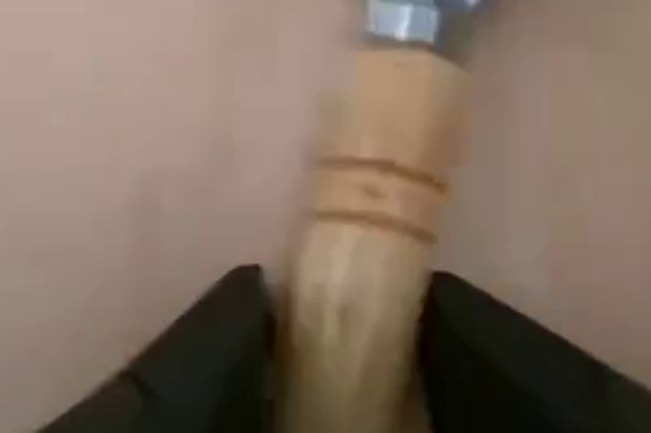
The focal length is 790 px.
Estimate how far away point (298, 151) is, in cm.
10.6
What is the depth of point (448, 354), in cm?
9.1
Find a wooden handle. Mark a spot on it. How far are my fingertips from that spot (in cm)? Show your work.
Where the fingertips would meet: pixel (351, 309), depth ~ 10.9 cm
Wooden handle: pixel (361, 264), depth ~ 9.2 cm
Ahead = object depth - fingertip depth = 9.2 - 10.9 = -1.7 cm
Right of the fingertips ~ 0.0 cm
Down from the fingertips ~ -0.8 cm
Total distance = sqrt(ahead**2 + right**2 + down**2) = sqrt((-1.7)**2 + 0.0**2 + (-0.8)**2) = 1.9 cm
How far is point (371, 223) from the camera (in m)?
0.094
